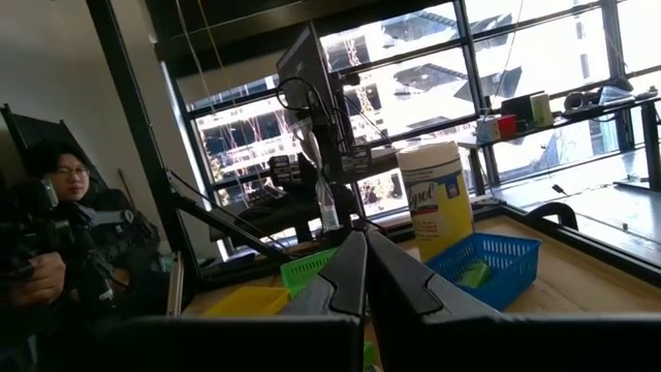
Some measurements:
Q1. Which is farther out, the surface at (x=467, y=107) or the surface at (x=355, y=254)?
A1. the surface at (x=467, y=107)

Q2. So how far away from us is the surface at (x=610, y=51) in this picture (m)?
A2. 3.28 meters

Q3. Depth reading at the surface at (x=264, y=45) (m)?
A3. 3.19 meters

